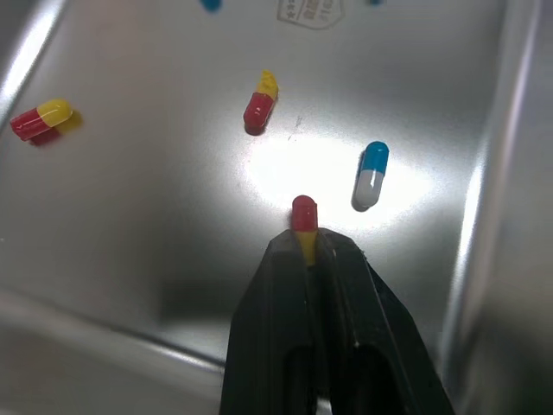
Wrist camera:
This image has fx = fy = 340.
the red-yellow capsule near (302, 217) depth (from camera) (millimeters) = 100
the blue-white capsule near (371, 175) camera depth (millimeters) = 106
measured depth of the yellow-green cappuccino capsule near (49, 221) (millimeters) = no yellow-green cappuccino capsule in view
